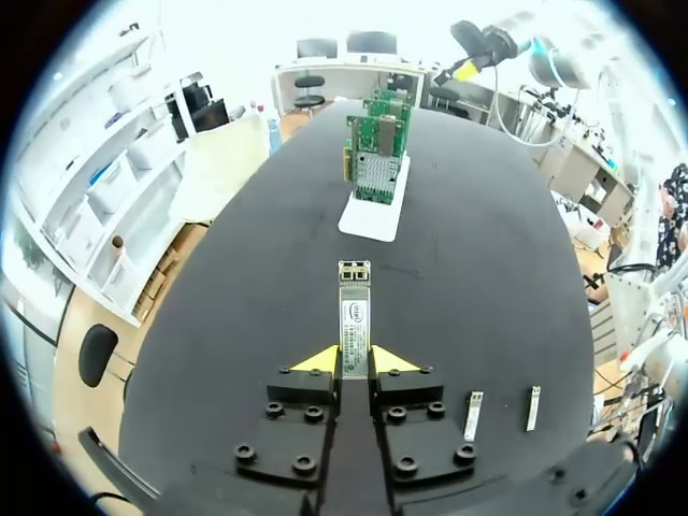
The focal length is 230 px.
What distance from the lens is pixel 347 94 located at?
2.483 meters

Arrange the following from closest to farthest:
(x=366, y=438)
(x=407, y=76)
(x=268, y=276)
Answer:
(x=366, y=438) → (x=268, y=276) → (x=407, y=76)

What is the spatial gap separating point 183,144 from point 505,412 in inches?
67.44

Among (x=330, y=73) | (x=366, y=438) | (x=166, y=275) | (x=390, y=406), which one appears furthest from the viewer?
(x=330, y=73)

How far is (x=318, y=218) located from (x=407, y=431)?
0.304 metres

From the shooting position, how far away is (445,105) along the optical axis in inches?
72.49

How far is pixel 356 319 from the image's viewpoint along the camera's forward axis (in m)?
0.111

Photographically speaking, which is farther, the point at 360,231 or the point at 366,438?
the point at 360,231

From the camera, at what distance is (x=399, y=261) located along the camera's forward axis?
285 millimetres

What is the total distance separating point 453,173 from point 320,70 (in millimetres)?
3101

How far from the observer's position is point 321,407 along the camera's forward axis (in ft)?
0.227

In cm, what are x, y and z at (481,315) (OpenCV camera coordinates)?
(15.5, 6.4, 24.1)

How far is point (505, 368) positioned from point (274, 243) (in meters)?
0.341

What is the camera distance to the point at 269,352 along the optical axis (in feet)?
0.714

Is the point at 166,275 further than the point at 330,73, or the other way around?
the point at 330,73

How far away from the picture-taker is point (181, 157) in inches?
51.42

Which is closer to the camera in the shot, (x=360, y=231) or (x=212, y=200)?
(x=360, y=231)

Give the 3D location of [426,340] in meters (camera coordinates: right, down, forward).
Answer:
(0.078, 0.084, 0.227)

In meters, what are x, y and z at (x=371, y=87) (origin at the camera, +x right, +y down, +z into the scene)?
(0.225, -2.316, 2.325)

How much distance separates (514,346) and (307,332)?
25.0cm

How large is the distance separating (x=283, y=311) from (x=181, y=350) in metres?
0.153

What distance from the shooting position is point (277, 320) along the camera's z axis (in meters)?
0.239

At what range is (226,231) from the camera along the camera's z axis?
315 millimetres
